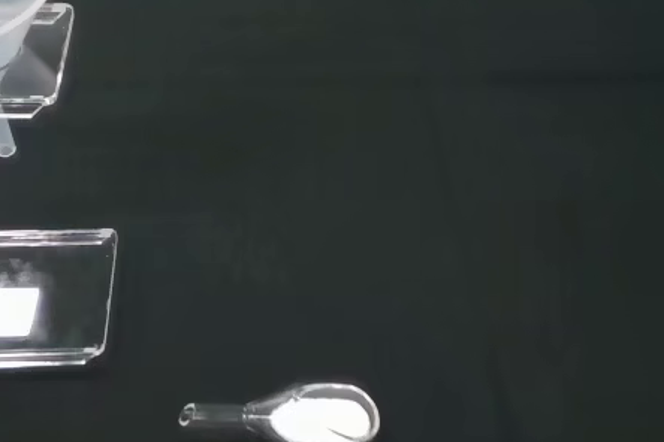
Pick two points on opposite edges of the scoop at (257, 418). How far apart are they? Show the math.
Real size ≈ 10.9 cm
Edges: (178, 418), (379, 418)
Size in the image = 379 − 178 = 201 px
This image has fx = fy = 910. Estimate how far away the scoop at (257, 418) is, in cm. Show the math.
Depth = focal length × real size / size in the image = 910 × 10.9 / 201 = 49.3 cm
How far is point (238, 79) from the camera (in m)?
0.713
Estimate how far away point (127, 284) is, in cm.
56.6
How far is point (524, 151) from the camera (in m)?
0.665
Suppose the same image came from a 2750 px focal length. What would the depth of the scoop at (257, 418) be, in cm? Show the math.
Depth = focal length × real size / size in the image = 2750 × 10.9 / 201 = 149.1 cm
